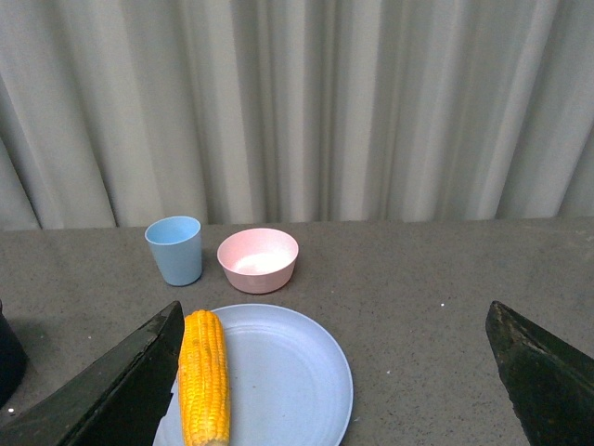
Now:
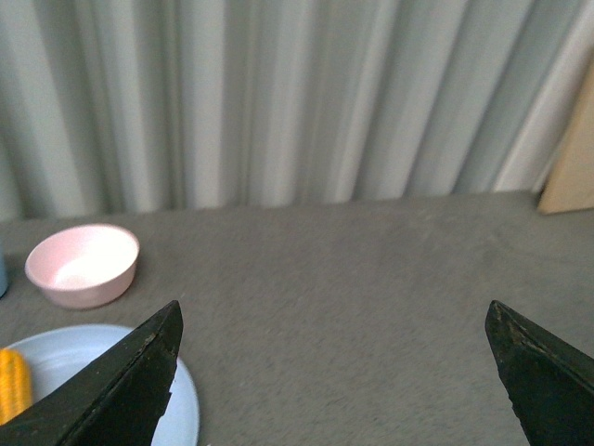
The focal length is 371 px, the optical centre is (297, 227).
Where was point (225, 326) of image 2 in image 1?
[371, 321]
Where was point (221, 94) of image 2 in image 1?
[371, 116]
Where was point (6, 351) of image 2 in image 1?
[210, 312]
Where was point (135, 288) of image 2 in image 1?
[293, 282]
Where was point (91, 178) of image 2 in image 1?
[259, 192]
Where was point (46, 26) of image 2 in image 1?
[242, 73]
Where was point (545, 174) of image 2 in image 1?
out of view
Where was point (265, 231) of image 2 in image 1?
[407, 243]
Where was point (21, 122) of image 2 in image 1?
[215, 147]
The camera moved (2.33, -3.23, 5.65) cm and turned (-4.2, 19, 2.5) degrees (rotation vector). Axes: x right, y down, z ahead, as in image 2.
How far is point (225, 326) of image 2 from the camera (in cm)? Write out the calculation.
In image 1: (371, 321)
Lens distortion: small
Corrected for the turn = (371, 321) rotated by (4.2, -19, -2.5) degrees = (250, 291)
Shift in y = 291 - 326 = -35 px
Pixels from centre = 291 - 227 = 64 px
Depth = (focal length * move down - pixels from centre * move ahead) / shift = (371 * (-3.23) - 64 * 5.65) / (-35) = (-1198.33 - 361.6) / (-35) = -1559.93 / (-35) = 44.6 cm
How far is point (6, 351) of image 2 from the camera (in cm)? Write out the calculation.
In image 1: (210, 312)
Lens distortion: small
Corrected for the turn = (210, 312) rotated by (4.2, -19, -2.5) degrees = (70, 301)
Shift in x = 70 - 6 = 64 px
Pixels from centre = 70 - 297 = -227 px
Depth = (focal length * move right - pixels from centre * move ahead) / shift = (371 * 2.33 - (-227) * 5.65) / 64 = (864.43 - (-1282.55)) / 64 = 2146.98 / 64 = 33.5 cm
